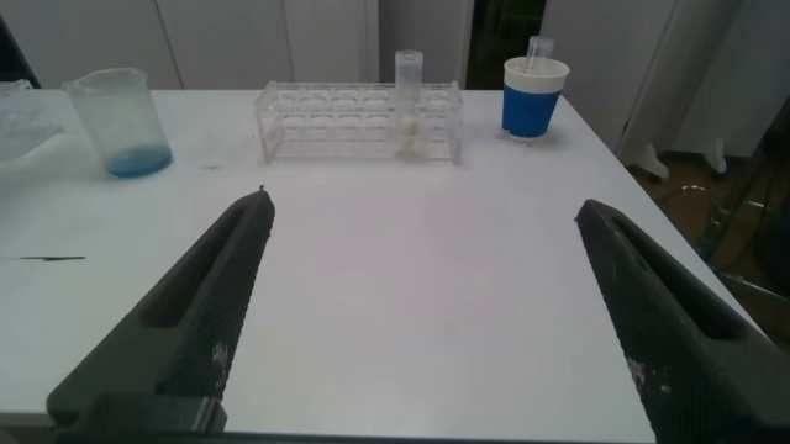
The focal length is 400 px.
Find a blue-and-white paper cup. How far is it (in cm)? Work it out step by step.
Position in the image: (533, 85)
Edge pixels: (533, 137), (537, 59)
Size in pixels = sqrt((537 - 533)^2 + (137 - 59)^2) = 78 px
Physical size ≈ 9.5 cm
Distance from the camera = focal length * physical size / size in pixels = 400 * 9.5 / 78 = 48.7 cm
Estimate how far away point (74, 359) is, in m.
0.279
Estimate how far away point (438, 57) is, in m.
1.208
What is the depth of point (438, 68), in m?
1.227
